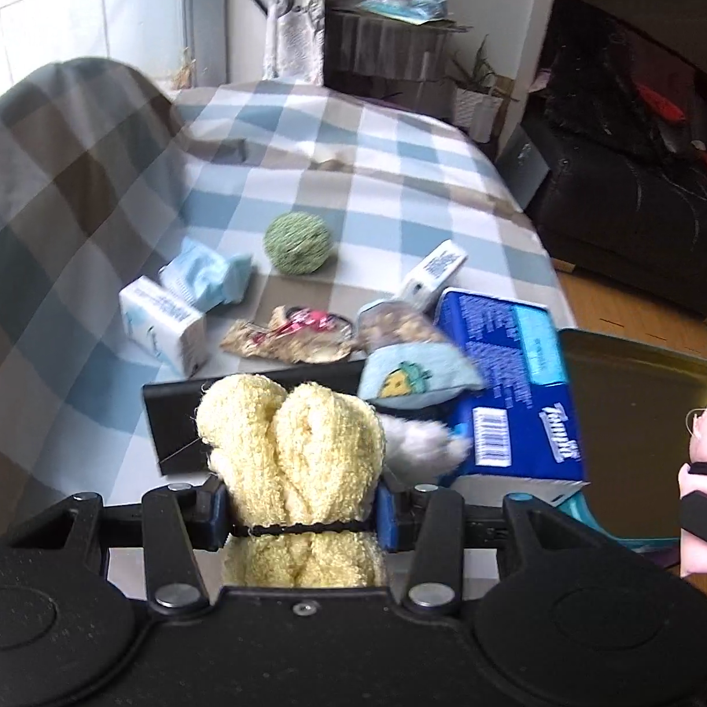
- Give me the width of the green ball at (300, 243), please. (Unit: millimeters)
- 64 millimeters
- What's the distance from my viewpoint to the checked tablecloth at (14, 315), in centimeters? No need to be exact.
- 24 centimeters
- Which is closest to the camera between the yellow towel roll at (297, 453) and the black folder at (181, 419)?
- the yellow towel roll
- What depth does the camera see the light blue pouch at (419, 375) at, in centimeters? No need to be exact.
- 25 centimeters
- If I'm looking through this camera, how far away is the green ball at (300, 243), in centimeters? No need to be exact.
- 37 centimeters
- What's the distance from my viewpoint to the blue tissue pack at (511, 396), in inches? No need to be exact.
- 10 inches
